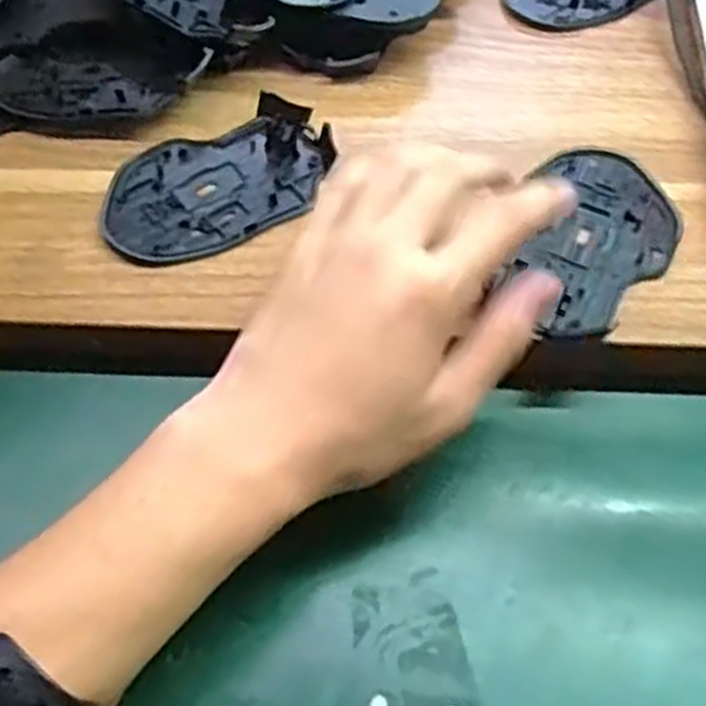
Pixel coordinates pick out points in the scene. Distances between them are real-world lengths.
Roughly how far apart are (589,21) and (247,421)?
13.25 inches

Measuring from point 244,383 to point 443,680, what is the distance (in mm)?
130

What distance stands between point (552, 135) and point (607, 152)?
0.028 m

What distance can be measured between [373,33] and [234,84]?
0.254 ft

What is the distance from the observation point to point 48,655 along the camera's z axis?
0.297m

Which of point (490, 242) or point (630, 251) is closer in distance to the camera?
point (490, 242)

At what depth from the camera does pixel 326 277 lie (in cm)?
34.5

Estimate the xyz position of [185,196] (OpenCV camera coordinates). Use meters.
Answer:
(-0.080, -0.075, 0.430)

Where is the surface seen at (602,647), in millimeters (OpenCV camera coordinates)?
(90, 106, 362)

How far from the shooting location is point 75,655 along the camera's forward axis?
30.1 cm

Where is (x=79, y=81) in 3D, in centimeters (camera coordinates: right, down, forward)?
(-14.3, -14.1, 46.1)

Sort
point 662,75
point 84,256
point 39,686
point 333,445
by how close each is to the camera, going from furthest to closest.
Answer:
point 662,75, point 84,256, point 333,445, point 39,686

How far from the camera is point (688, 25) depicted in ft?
1.616

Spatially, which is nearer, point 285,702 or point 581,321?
point 285,702

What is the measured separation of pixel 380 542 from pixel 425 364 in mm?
86

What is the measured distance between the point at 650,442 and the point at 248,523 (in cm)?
18.2

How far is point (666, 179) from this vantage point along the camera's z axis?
0.450 metres

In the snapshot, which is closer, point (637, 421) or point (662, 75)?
point (637, 421)

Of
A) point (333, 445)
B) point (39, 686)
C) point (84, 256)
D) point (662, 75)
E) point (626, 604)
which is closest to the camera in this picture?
point (39, 686)

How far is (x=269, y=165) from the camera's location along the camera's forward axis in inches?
17.51

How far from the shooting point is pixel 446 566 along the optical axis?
37.6 cm

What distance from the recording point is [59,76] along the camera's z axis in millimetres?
460

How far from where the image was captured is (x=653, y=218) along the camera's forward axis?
0.433 meters
